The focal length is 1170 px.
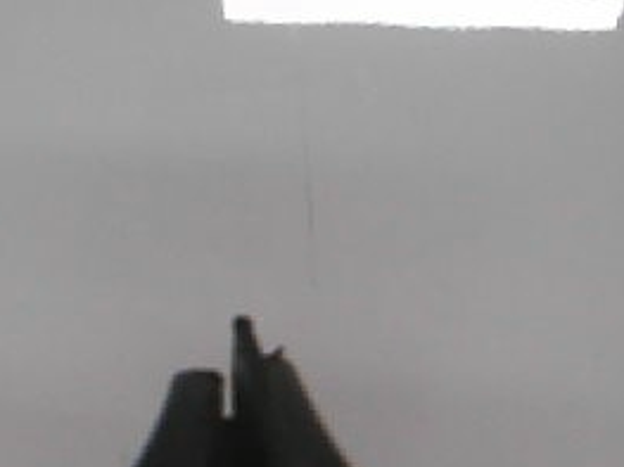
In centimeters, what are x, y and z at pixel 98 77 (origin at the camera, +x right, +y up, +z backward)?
(-5.7, 4.2, -30.9)

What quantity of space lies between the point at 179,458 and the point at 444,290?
22.5cm

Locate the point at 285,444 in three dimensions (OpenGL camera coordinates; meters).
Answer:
(-0.002, -0.017, -0.097)

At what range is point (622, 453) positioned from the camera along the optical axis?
32.1 cm

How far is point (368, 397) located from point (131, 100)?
10.2 centimetres

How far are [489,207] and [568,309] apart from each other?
0.110 ft

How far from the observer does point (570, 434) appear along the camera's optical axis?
320 mm

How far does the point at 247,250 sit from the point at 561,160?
3.35 inches

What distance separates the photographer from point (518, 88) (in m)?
0.308

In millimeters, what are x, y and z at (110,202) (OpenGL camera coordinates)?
(-55, 8, -313)

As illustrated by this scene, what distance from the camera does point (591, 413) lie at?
0.319m

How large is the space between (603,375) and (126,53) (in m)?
0.151

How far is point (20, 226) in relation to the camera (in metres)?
0.315

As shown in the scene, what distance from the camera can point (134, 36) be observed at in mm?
308

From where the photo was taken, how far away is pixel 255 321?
12.47 inches

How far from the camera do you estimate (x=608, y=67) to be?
30.7cm

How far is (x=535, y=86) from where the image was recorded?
307 millimetres

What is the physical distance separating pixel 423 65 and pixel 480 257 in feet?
0.173
